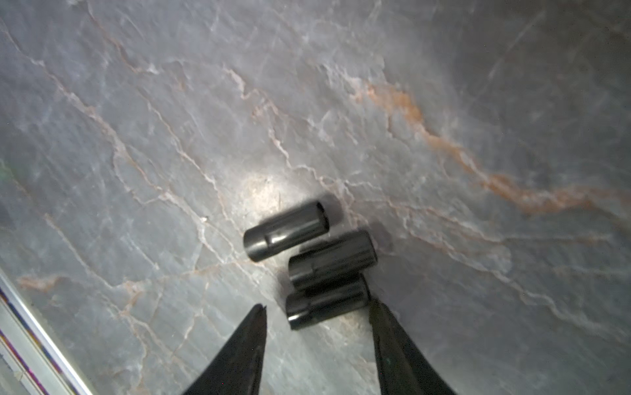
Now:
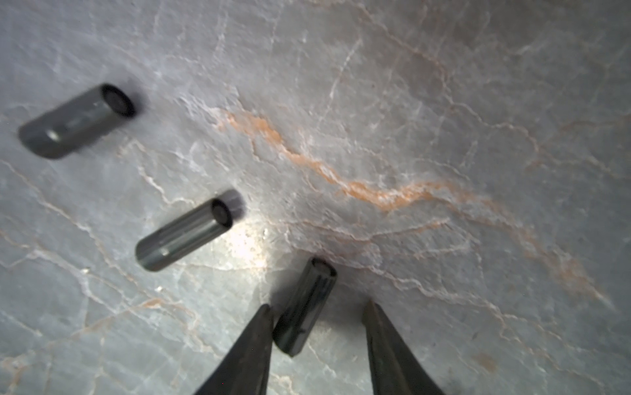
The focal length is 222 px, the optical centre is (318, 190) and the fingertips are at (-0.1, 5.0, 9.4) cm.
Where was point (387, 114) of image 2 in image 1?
[558, 102]
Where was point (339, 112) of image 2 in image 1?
[497, 95]
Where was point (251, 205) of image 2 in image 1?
[374, 183]
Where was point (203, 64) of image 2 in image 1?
[353, 31]
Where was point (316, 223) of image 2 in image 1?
[442, 213]
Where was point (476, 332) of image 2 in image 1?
[615, 374]
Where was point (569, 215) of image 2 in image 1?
out of view
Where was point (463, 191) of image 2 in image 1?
out of view
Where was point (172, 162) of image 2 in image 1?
[302, 128]
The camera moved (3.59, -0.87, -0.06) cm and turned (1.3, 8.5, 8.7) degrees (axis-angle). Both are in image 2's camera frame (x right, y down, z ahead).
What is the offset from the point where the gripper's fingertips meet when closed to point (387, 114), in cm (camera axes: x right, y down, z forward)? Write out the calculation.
Match in image 1: (558, 102)
Lens distortion: small
Without the rotation = (558, 102) rotated by (-1.3, -8.5, -8.7) degrees = (482, 90)
Disparity in x = 482 - 387 = 95 px
Pixels from centre = 482 - 318 = 164 px
Depth = (focal length * move right - pixels from centre * move ahead) / disparity = (222 * 3.59 - 164 * (-0.06)) / 95 = (796.98 - (-9.84)) / 95 = 806.82 / 95 = 8.5 cm
Right of the camera ≈ 2.6 cm
Down from the camera ≈ -2.7 cm
Offset = (right, down, depth) - fingertips = (2.6, -2.7, 8.5) - (-0.1, 5.0, 9.4) = (2.7, -7.7, -0.9) cm
If I closed now, would that point be between the fingertips? no
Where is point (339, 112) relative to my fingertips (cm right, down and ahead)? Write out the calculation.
Match in image 1: (497, 95)
Lens distortion: small
Without the rotation = (497, 95) rotated by (-1.3, -8.5, -8.7) degrees = (433, 88)
Disparity in x = 433 - 339 = 94 px
Pixels from centre = 433 - 318 = 115 px
Depth = (focal length * move right - pixels from centre * move ahead) / disparity = (222 * 3.59 - 115 * (-0.06)) / 94 = (796.98 - (-6.9)) / 94 = 803.88 / 94 = 8.6 cm
Right of the camera ≈ 0.8 cm
Down from the camera ≈ -2.8 cm
Offset = (right, down, depth) - fingertips = (0.8, -2.8, 8.6) - (-0.1, 5.0, 9.4) = (0.9, -7.8, -0.8) cm
If I closed now, would that point be between the fingertips? no
